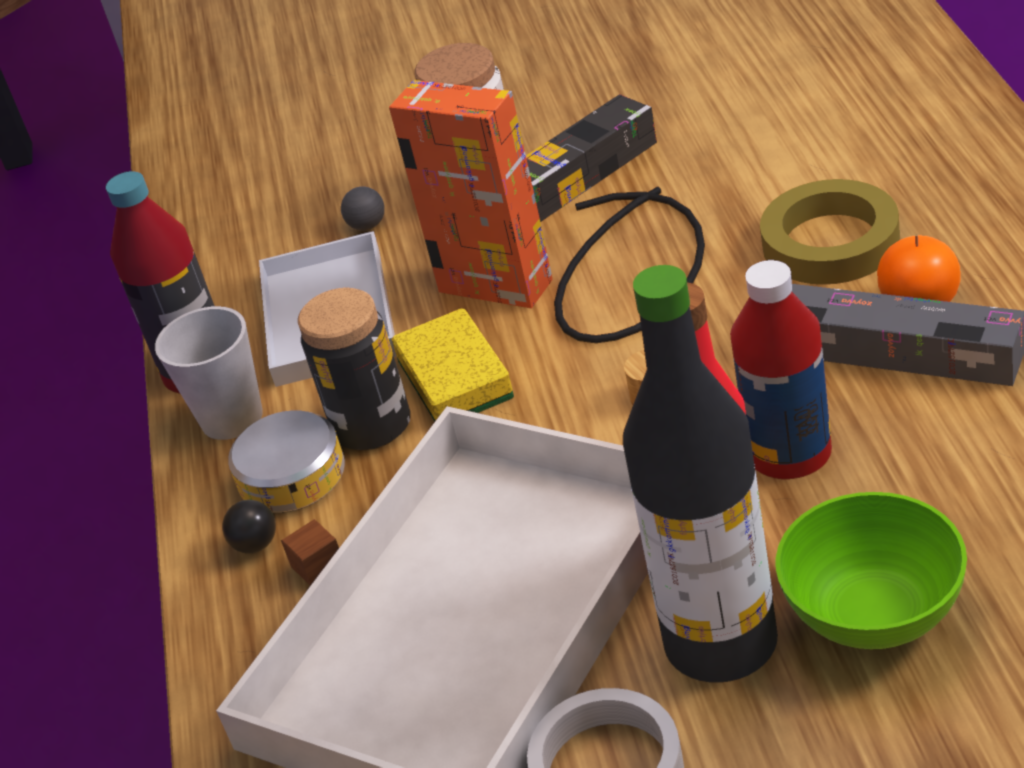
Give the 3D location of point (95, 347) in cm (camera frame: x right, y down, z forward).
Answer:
(-67.6, -5.9, 291.2)

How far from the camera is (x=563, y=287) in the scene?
150.0cm

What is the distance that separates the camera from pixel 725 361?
1.40 meters

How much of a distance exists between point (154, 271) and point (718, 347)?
44.9 cm

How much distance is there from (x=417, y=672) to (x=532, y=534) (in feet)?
0.46

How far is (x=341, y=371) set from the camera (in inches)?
52.75

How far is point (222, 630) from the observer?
1.28 m

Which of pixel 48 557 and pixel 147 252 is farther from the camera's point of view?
pixel 48 557

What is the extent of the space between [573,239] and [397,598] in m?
0.42

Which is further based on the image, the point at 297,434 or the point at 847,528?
the point at 297,434

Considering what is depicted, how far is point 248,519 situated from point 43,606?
4.151ft

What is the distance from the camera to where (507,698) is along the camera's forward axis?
1.18 meters

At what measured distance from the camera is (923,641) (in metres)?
1.16

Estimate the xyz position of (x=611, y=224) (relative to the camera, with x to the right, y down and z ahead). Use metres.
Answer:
(0.086, -0.139, 1.558)

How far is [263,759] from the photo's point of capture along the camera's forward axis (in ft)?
3.88

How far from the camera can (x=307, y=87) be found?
1848 mm

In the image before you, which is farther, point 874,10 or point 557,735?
point 874,10

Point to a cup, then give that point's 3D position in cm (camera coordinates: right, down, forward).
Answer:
[218,379], at (-22.8, -0.4, 139.3)
